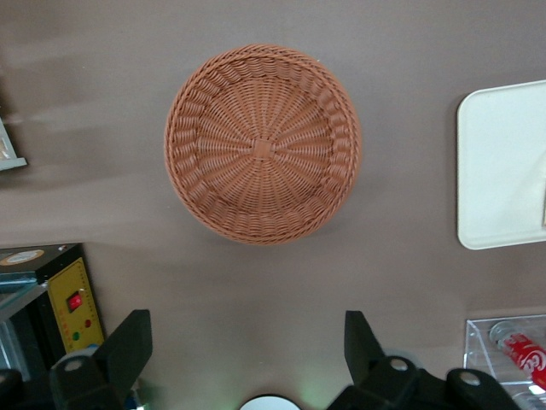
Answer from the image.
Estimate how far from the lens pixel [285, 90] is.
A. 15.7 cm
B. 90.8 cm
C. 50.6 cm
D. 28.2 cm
C.
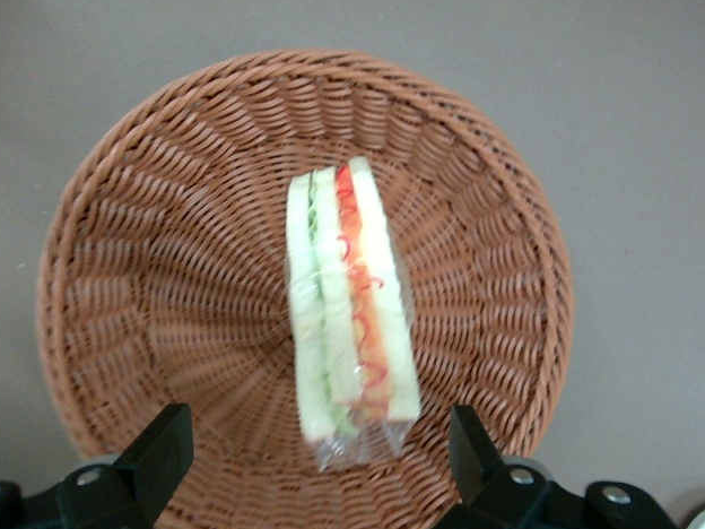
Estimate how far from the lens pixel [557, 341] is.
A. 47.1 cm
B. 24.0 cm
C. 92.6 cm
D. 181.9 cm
B.
